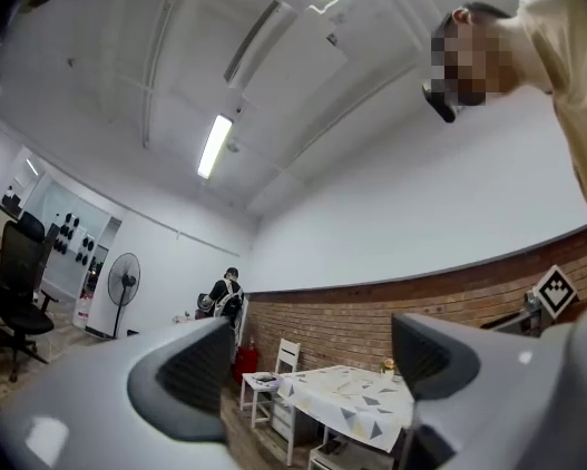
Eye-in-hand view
Question: How far would I have to move to get from pixel 300,369 to pixel 322,184 in a straight line? (Unit: m)
Answer: 2.24

Question: Which is further into the scene, pixel 330,349 or pixel 271,184?
Answer: pixel 271,184

Question: Quick one: pixel 322,184 or pixel 300,369, which is farther out from the camera?
Answer: pixel 322,184

Question: depth from camera for pixel 407,198
(Unit: m)
Answer: 1.10

Question: For pixel 260,97 and pixel 159,177, whose distance to the camera is larger?
Answer: pixel 159,177

Question: Can you estimate how far pixel 407,198 is from pixel 271,184? (Unit: m)
Answer: 2.16

